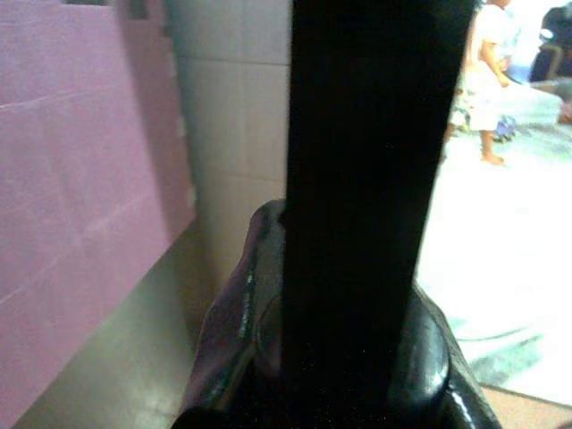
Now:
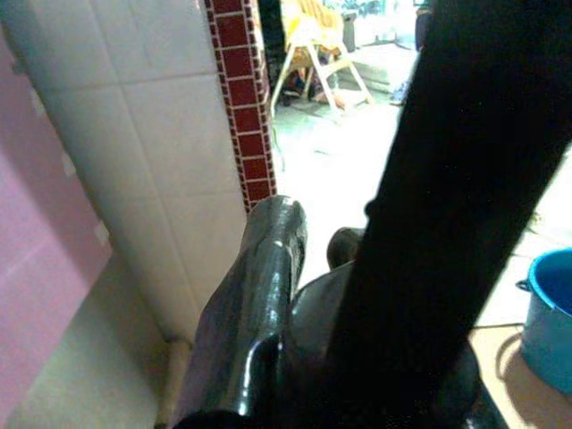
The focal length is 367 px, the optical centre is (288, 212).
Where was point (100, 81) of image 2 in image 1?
[227, 57]
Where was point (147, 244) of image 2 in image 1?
[224, 218]
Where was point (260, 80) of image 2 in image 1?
hidden
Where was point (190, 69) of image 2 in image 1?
hidden
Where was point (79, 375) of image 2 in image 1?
[143, 321]
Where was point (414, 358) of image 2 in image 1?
on the gripper
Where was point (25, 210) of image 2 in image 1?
[140, 159]
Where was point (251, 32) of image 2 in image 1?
hidden
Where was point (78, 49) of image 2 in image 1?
[216, 23]
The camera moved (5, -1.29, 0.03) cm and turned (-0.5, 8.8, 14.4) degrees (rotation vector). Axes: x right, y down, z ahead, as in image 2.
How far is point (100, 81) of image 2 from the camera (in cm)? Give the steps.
Match in image 1: (227, 57)
Lens distortion: small
Without the rotation = (227, 57) rotated by (0.5, -8.8, -14.4) degrees = (128, 74)
Shift in x = 128 − 100 = 28 px
Pixels from centre = 128 − 288 = -160 px
Depth = (focal length × move right − pixels from centre × move ahead) ÷ shift = (367 × 5 − (-160) × 0.03) ÷ 28 = (1835 − (-4.8)) ÷ 28 = 1839.8 ÷ 28 = 65.7 cm
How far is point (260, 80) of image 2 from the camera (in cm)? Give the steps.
Match in image 1: hidden, so can't triangulate
Depth by eye ≈ 63.3 cm
